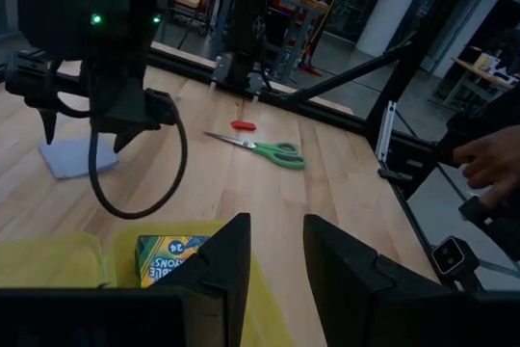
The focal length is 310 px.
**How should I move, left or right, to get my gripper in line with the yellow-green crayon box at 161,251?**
left

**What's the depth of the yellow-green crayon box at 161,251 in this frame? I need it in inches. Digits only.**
11.6

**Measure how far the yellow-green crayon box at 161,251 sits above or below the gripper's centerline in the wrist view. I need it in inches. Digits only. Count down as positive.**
+4.4

